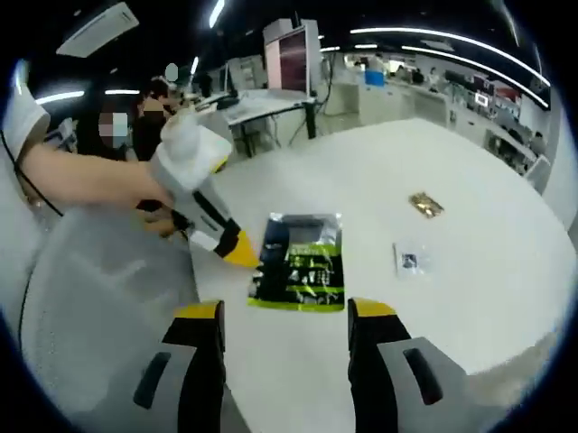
Measured in 3D, the distance from the small gold sachet located at <426, 206> to the packet located at <298, 261> is 27 centimeters.
Measured in 3D, the distance from pixel <342, 127> to pixel <318, 346> is 301 centimeters.
Measured in 3D, the distance from pixel <244, 250> to pixel <230, 124> is 36 centimeters.
Measured in 3D, the distance from pixel <306, 106> to pixel <361, 131> is 24 centimeters.
In camera coordinates, the small gold sachet located at <426, 206> has a depth of 30 centimeters.
